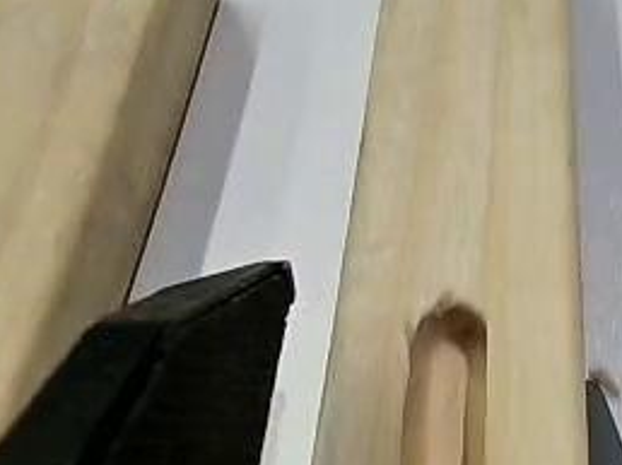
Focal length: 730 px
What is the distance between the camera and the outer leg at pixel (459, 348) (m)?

0.108 m.

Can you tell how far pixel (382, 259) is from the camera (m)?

0.116 m.

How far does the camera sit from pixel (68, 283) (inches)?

5.1 in.

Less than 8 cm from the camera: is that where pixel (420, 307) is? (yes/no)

No.

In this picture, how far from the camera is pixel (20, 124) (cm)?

14.5 cm.

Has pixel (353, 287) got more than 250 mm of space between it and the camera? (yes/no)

No.

